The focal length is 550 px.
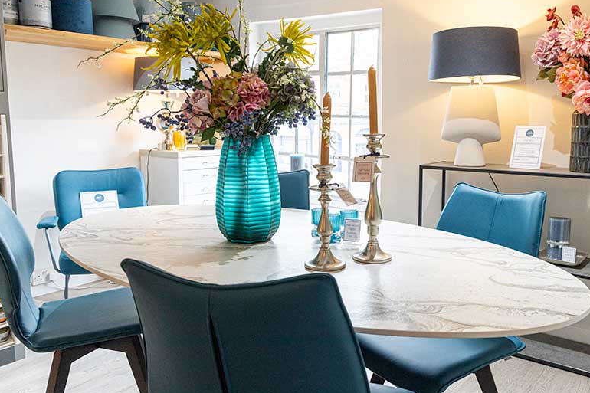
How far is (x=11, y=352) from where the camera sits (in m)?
2.67

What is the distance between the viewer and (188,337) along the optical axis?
0.97 metres

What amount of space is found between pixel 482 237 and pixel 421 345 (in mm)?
671

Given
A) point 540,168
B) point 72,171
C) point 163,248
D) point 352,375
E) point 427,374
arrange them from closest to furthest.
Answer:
point 352,375 < point 427,374 < point 163,248 < point 540,168 < point 72,171

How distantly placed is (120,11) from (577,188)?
2939mm

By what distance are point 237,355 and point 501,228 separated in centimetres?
140

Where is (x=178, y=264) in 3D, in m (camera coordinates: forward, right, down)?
(1.54, -0.33, 0.19)

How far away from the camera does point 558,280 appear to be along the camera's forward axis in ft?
4.56

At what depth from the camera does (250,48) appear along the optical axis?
4224mm

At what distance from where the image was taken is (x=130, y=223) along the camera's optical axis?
2.12 metres

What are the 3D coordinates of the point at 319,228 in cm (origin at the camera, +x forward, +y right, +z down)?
(146, 7, 9)

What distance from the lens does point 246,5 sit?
4158mm

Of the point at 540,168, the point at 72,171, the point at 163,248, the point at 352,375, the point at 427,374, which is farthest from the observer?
the point at 72,171

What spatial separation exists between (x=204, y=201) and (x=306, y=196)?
1676 mm

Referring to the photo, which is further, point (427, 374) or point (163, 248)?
point (163, 248)

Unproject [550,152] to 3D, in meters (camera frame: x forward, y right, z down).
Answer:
(2.79, 1.32, -0.23)

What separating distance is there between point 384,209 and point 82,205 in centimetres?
181

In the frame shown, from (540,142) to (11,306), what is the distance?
7.73 feet

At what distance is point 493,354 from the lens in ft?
5.12

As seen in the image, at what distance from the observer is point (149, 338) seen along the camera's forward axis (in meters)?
1.14

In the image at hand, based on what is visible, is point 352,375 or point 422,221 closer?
point 352,375

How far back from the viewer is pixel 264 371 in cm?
95

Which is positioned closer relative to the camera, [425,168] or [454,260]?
[454,260]
